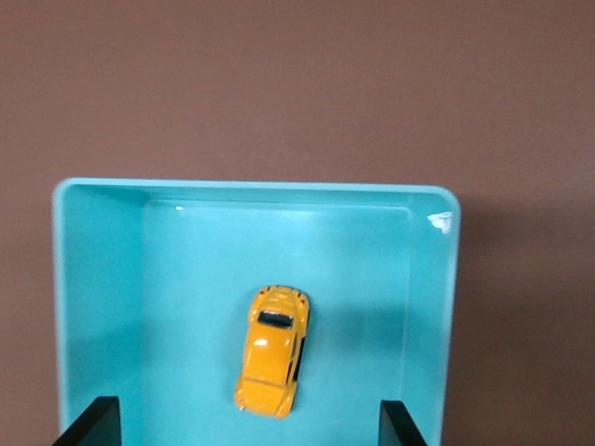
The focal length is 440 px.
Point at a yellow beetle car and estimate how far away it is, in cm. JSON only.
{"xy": [266, 389], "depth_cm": 33.7}
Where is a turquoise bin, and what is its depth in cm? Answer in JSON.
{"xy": [165, 260], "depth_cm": 37.0}
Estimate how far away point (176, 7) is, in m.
0.344
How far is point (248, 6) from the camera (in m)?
0.336
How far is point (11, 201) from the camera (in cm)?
38.4
